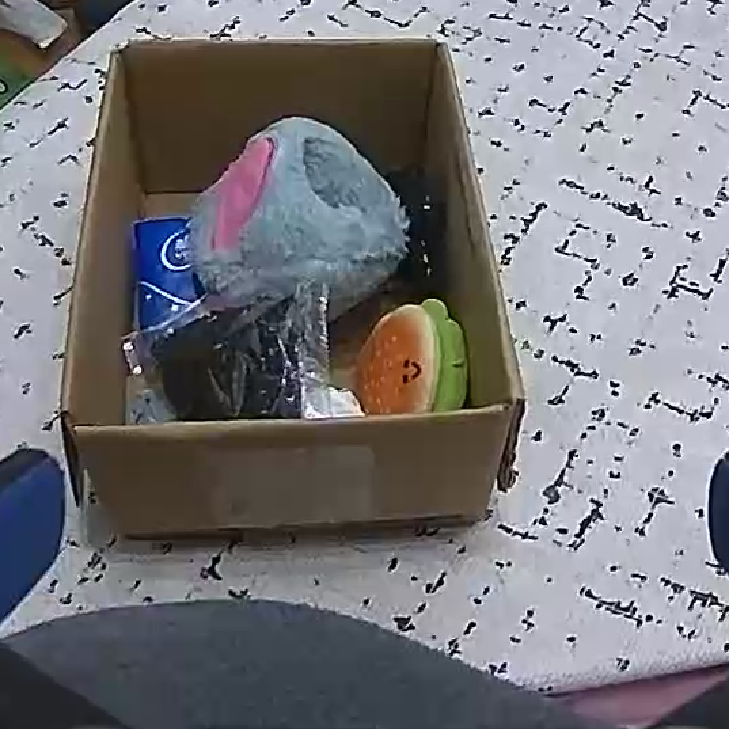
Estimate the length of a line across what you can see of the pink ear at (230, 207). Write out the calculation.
True size ≈ 4.9 cm
Edge pixels: (214, 246), (261, 135)
Size in the image = √((261 - 214)² + (246 - 135)²) = 121 px
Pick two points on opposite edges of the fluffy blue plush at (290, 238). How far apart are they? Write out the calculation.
True size ≈ 8.5 cm
Edge pixels: (225, 304), (368, 161)
Size in the image = √((368 - 225)² + (304 - 161)²) = 202 px
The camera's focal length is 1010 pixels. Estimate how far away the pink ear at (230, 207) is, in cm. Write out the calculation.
Depth = focal length × true size / size in the image = 1010 × 4.9 / 121 = 40.9 cm
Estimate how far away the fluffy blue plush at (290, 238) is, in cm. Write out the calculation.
Depth = focal length × true size / size in the image = 1010 × 8.5 / 202 = 42.5 cm
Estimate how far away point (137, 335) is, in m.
0.402
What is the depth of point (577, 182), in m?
0.513
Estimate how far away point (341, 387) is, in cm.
41.4
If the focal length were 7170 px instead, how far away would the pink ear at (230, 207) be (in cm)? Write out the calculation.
Depth = focal length × true size / size in the image = 7170 × 4.9 / 121 = 290.4 cm
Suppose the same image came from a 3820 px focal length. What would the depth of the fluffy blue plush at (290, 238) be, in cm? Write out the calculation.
Depth = focal length × true size / size in the image = 3820 × 8.5 / 202 = 160.7 cm
